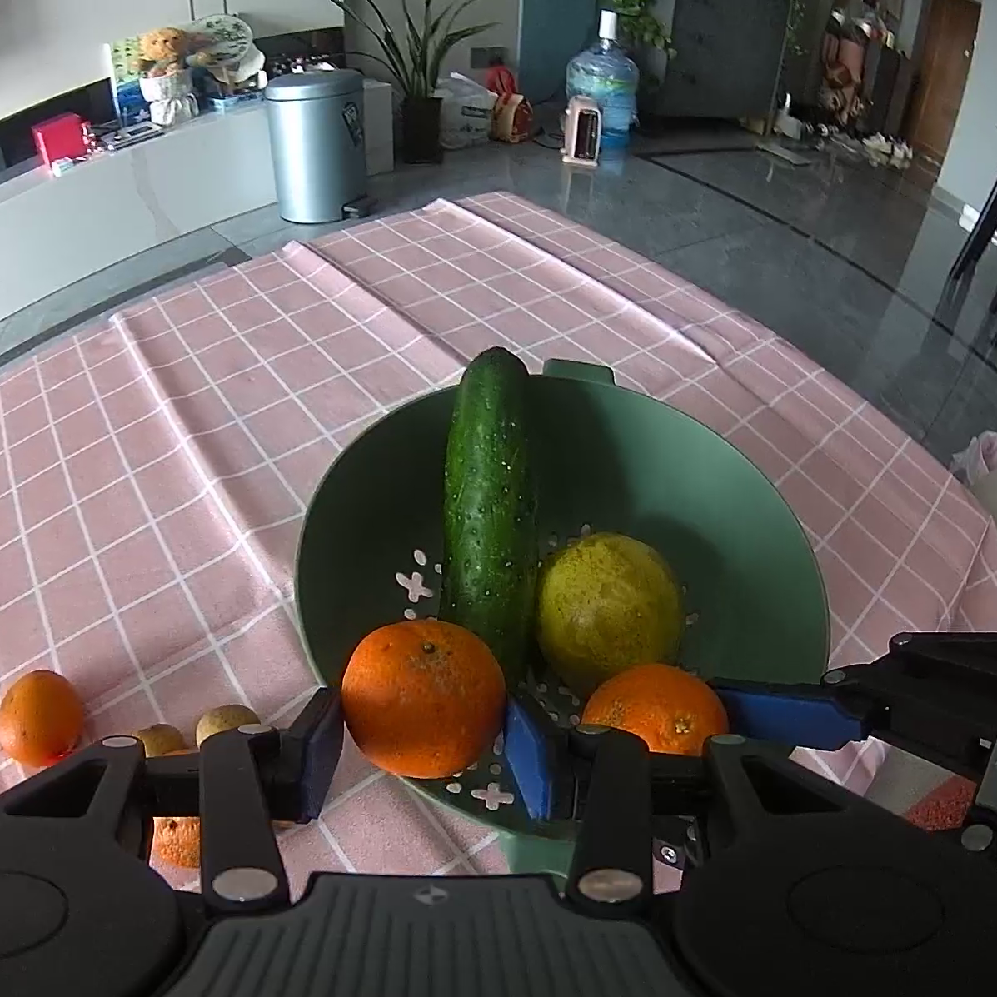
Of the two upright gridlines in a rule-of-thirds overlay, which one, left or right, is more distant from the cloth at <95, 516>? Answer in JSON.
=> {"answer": "right"}
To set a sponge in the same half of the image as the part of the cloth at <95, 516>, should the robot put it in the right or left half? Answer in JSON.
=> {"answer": "left"}
